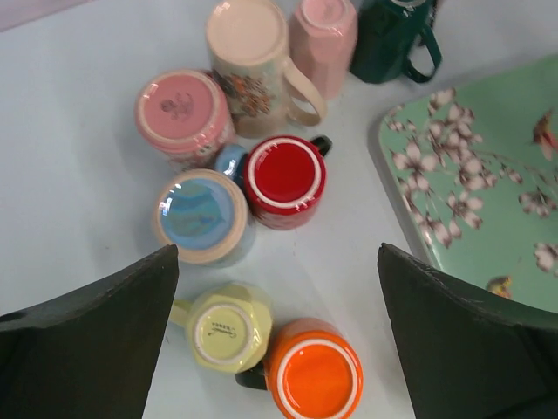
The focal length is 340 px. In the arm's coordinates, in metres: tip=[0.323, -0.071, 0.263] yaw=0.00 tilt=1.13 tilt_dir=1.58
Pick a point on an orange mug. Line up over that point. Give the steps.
Orange mug: at (310, 370)
Where the gripper would land: (283, 280)
Error right in the image ≈ 0.024 m
Error up in the image ≈ -0.081 m
Image right, in the arm's axes = (cos(yaw), sin(yaw)) = (cos(0.00), sin(0.00)) = (1.000, 0.000)
Image up, in the arm's axes = (-sin(yaw), cos(yaw)) = (0.000, 1.000)
Move = error right × image right + error up × image up = 0.024 × (1.000, 0.000) + (-0.081) × (0.000, 1.000) = (0.024, -0.081) m
Goal = tip + move = (0.323, -0.071) + (0.024, -0.081) = (0.347, -0.152) m
Distance to move = √(0.024² + (-0.081)²) = 0.084 m
Lined up before the move (within 0.02 m)? 0.084 ≥ 0.02, so no
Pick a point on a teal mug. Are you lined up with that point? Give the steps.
Teal mug: at (390, 24)
Where the gripper would land: (283, 280)
Error right in the image ≈ 0.114 m
Error up in the image ≈ 0.258 m
Image right, in the arm's axes = (cos(yaw), sin(yaw)) = (cos(0.00), sin(0.00)) = (1.000, 0.000)
Image up, in the arm's axes = (-sin(yaw), cos(yaw)) = (0.000, 1.000)
Move = error right × image right + error up × image up = 0.114 × (1.000, 0.000) + 0.258 × (0.000, 1.000) = (0.114, 0.258) m
Goal = tip + move = (0.323, -0.071) + (0.114, 0.258) = (0.437, 0.187) m
Distance to move = √(0.114² + 0.258²) = 0.282 m
Lined up (within 0.02 m)? 0.282 ≥ 0.02, so no
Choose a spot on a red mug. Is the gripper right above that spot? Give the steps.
Red mug: at (285, 174)
Where the gripper would land: (283, 280)
Error right in the image ≈ 0.003 m
Error up in the image ≈ 0.096 m
Image right, in the arm's axes = (cos(yaw), sin(yaw)) = (cos(0.00), sin(0.00)) = (1.000, 0.000)
Image up, in the arm's axes = (-sin(yaw), cos(yaw)) = (0.000, 1.000)
Move = error right × image right + error up × image up = 0.003 × (1.000, 0.000) + 0.096 × (0.000, 1.000) = (0.003, 0.096) m
Goal = tip + move = (0.323, -0.071) + (0.003, 0.096) = (0.326, 0.025) m
Distance to move = √(0.003² + 0.096²) = 0.096 m
Lined up (within 0.02 m)? 0.096 ≥ 0.02, so no
